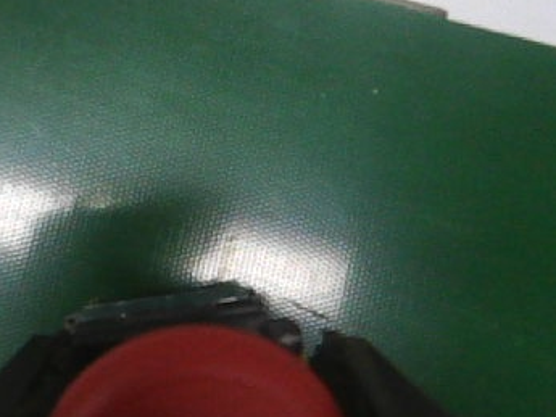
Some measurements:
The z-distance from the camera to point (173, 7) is 6.6 inches.
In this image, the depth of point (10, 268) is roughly 6.3 inches.
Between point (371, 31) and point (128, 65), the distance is 2.1 inches.
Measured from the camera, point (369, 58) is 6.8 inches away.
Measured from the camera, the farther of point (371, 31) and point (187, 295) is point (371, 31).
